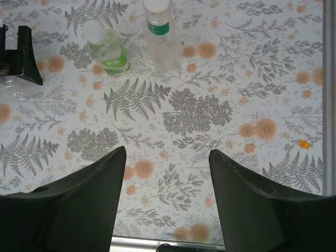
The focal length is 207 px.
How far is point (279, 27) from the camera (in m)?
0.470
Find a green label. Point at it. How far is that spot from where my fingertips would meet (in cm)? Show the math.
Where the fingertips would meet: pixel (166, 151), depth ≈ 14.9 cm
Green label: pixel (158, 29), depth ≈ 31.0 cm
Forward = object depth - fingertip depth = 31.0 - 14.9 = 16.1 cm
Right of the fingertips ≈ -1.4 cm
Down from the fingertips ≈ -16.4 cm
Straight-line distance = √(forward² + right² + down²) = √(16.1² + (-1.4)² + (-16.4)²) = 23.0 cm
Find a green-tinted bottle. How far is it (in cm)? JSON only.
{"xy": [107, 50], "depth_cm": 35.9}
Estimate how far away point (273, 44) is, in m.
0.467
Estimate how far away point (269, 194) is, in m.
0.067
